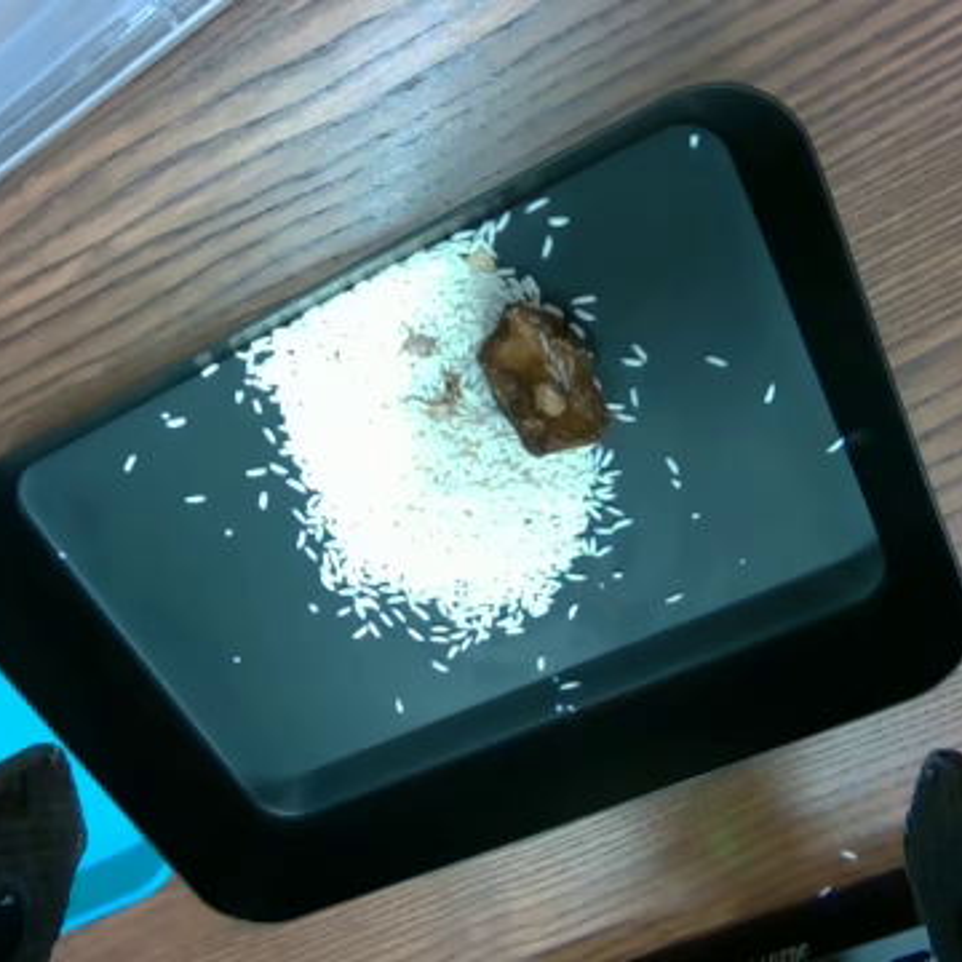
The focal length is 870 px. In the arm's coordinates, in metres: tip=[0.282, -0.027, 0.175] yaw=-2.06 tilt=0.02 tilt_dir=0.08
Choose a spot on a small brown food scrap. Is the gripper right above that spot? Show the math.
Small brown food scrap: pixel (535, 359)
Going straight down, the gripper lands at: (498, 370)
Error right in the picture: about 0.011 m
Error up in the picture: about 0.003 m
Picture right, in the arm's axes = (cos(yaw), sin(yaw)) = (cos(-2.06), sin(-2.06)) = (-0.470, -0.883)
Picture up, in the arm's axes = (-sin(yaw), cos(yaw)) = (0.883, -0.470)
Move = error right * picture right + error up * picture up = 0.011 * (-0.470, -0.883) + 0.003 * (0.883, -0.470) = (-0.003, -0.011) m
New position = tip + move = (0.282, -0.027) + (-0.003, -0.011) = (0.279, -0.038) m
Length of the move = sqrt((-0.003)^2 + (-0.011)^2) = 0.011 m
Lined up (within 0.02 m)? 0.011 < 0.02, so yes
